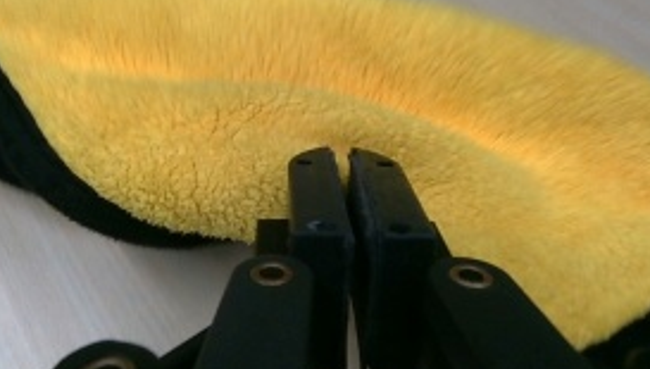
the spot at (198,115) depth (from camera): 129 millimeters.
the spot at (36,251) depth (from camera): 146 millimeters.
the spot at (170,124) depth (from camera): 124 millimeters.
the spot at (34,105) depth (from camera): 123 millimeters.
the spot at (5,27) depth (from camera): 147 millimeters.
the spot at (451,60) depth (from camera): 164 millimeters.
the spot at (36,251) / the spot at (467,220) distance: 121 millimeters.
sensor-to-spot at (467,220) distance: 136 millimeters.
